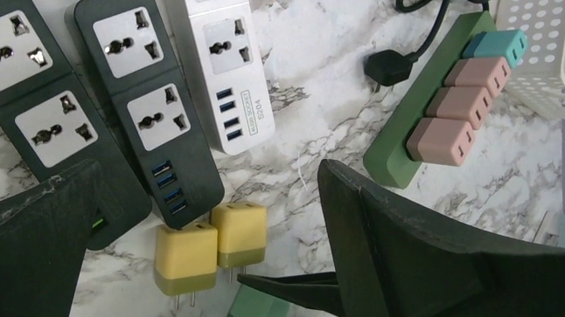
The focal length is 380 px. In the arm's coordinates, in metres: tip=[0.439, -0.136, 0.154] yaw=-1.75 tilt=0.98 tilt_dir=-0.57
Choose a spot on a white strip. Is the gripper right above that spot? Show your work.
White strip: at (214, 20)
Going straight down, the gripper lands at: (137, 150)
Offset right in the picture ≈ 0.050 m
Offset up in the picture ≈ 0.086 m
Picture right, in the arm's axes = (cos(yaw), sin(yaw)) = (cos(-1.75), sin(-1.75)) = (-0.178, -0.984)
Picture up, in the arm's axes = (-sin(yaw), cos(yaw)) = (0.984, -0.178)
Move = offset right · picture right + offset up · picture up = 0.050 · (-0.178, -0.984) + 0.086 · (0.984, -0.178) = (0.076, -0.065) m
Goal = tip + move = (0.439, -0.136) + (0.076, -0.065) = (0.515, -0.201) m
Distance to move = √(0.076² + (-0.065)²) = 0.100 m
Lined up (within 0.02 m)? 0.100 ≥ 0.02, so no
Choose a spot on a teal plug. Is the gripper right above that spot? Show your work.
Teal plug: at (498, 46)
Going straight down, the gripper lands at: (137, 150)
Offset right in the picture ≈ 0.364 m
Offset up in the picture ≈ 0.095 m
Picture right, in the arm's axes = (cos(yaw), sin(yaw)) = (cos(-1.75), sin(-1.75)) = (-0.178, -0.984)
Picture up, in the arm's axes = (-sin(yaw), cos(yaw)) = (0.984, -0.178)
Move = offset right · picture right + offset up · picture up = 0.364 · (-0.178, -0.984) + 0.095 · (0.984, -0.178) = (0.029, -0.375) m
Goal = tip + move = (0.439, -0.136) + (0.029, -0.375) = (0.468, -0.511) m
Distance to move = √(0.029² + (-0.375)²) = 0.376 m
Lined up (within 0.02 m)? 0.376 ≥ 0.02, so no
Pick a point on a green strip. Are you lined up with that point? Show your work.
Green strip: at (411, 121)
Going straight down, the gripper lands at: (137, 150)
Offset right in the picture ≈ 0.283 m
Offset up in the picture ≈ 0.019 m
Picture right, in the arm's axes = (cos(yaw), sin(yaw)) = (cos(-1.75), sin(-1.75)) = (-0.178, -0.984)
Picture up, in the arm's axes = (-sin(yaw), cos(yaw)) = (0.984, -0.178)
Move = offset right · picture right + offset up · picture up = 0.283 · (-0.178, -0.984) + 0.019 · (0.984, -0.178) = (-0.032, -0.282) m
Goal = tip + move = (0.439, -0.136) + (-0.032, -0.282) = (0.407, -0.418) m
Distance to move = √((-0.032)² + (-0.282)²) = 0.284 m
Lined up (within 0.02 m)? 0.284 ≥ 0.02, so no
